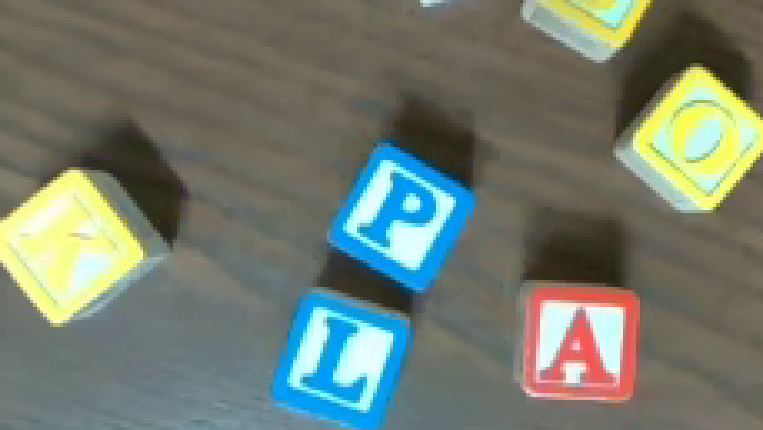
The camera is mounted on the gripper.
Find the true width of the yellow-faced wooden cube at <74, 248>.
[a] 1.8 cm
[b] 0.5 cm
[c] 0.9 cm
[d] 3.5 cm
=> d
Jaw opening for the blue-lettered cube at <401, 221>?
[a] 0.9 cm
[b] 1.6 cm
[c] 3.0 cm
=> c
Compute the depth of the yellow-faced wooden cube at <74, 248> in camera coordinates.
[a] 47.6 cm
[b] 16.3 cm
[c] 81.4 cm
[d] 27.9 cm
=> d
